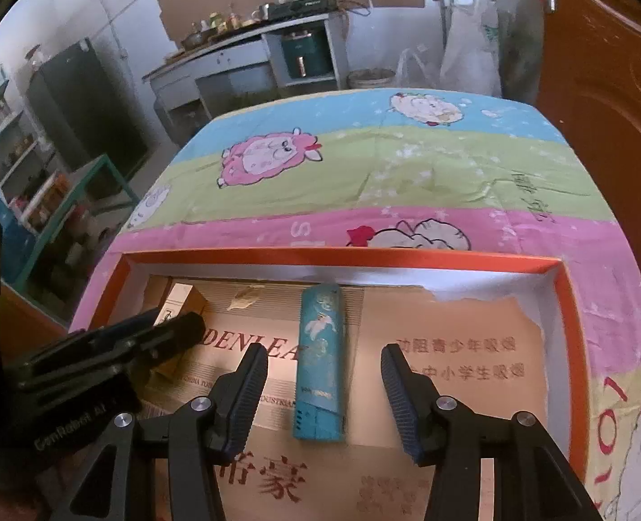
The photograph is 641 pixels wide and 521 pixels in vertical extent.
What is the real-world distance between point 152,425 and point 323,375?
0.077 m

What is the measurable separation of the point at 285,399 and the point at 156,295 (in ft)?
0.453

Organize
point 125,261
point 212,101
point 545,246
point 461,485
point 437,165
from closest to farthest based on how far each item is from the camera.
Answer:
point 461,485 < point 545,246 < point 125,261 < point 437,165 < point 212,101

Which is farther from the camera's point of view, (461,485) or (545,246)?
(545,246)

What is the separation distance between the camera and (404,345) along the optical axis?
0.428ft

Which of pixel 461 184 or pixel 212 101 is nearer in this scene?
pixel 461 184

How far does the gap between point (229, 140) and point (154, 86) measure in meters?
1.666

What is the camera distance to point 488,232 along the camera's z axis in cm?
16.6

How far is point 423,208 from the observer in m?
0.188

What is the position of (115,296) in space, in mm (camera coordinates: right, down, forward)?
(-163, 26, 175)

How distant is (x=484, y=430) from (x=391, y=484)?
0.059 m

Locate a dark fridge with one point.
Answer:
(81, 105)

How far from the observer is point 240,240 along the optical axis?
0.207m

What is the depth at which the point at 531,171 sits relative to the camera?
0.639 feet

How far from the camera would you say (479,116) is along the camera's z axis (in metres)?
0.265

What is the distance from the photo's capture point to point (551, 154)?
20.7cm

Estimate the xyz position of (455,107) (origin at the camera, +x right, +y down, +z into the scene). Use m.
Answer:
(0.169, -0.197, 0.284)

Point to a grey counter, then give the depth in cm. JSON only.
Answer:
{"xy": [249, 50], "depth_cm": 110.3}

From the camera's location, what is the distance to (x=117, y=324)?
0.459 feet
